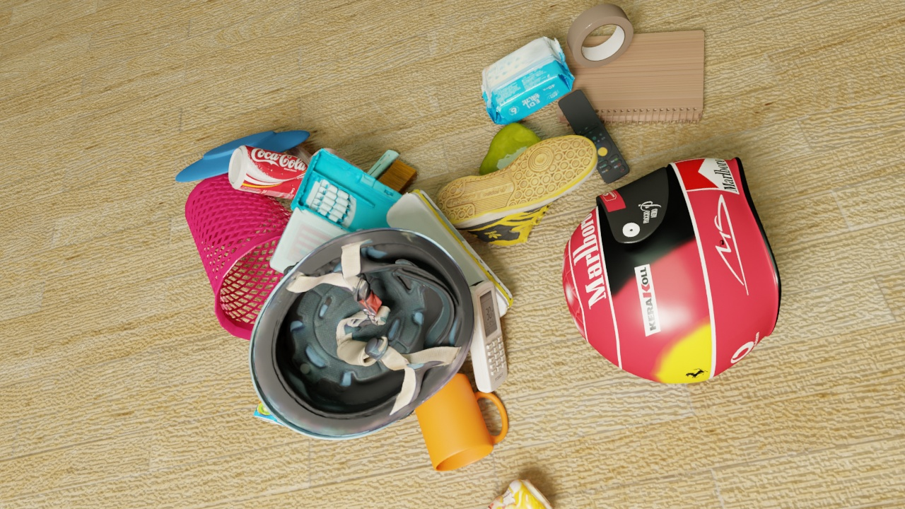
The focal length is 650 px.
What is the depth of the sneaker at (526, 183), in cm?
87.9
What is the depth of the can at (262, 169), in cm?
94.3
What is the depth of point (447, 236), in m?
0.850
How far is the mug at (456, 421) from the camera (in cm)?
81.5
